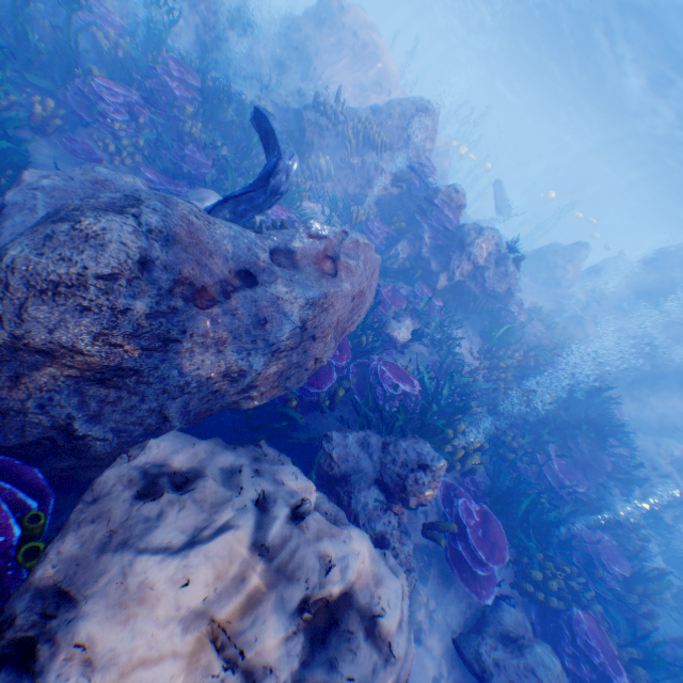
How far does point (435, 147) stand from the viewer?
64.9 ft

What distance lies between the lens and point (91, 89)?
746cm

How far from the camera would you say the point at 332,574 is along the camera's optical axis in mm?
2373

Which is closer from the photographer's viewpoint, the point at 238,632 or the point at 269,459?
the point at 238,632

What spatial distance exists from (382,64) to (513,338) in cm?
1700

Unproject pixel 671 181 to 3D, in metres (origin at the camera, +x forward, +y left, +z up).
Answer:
(28.30, -27.37, 13.22)

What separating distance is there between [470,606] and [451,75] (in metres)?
92.7

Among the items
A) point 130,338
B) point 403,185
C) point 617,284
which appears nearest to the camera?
point 130,338

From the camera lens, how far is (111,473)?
222 cm

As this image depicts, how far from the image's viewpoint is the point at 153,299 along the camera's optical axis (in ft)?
11.2

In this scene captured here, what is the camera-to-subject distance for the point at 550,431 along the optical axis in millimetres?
8945

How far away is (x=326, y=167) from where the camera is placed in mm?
11094

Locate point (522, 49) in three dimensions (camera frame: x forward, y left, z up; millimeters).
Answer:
(30062, -15924, 25694)

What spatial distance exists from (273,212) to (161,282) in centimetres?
640

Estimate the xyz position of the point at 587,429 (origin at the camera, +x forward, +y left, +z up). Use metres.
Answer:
(9.47, -6.82, -2.44)

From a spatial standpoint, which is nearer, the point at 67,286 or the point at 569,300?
the point at 67,286

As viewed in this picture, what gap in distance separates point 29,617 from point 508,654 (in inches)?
235

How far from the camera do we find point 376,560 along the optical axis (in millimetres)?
2787

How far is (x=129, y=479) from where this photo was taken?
223 cm

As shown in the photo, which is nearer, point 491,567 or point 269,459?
point 269,459

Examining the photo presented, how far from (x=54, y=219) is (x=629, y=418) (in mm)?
20278

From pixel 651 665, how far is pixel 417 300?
852 cm

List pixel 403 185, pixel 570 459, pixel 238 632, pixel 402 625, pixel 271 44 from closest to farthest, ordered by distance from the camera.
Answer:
1. pixel 238 632
2. pixel 402 625
3. pixel 570 459
4. pixel 403 185
5. pixel 271 44
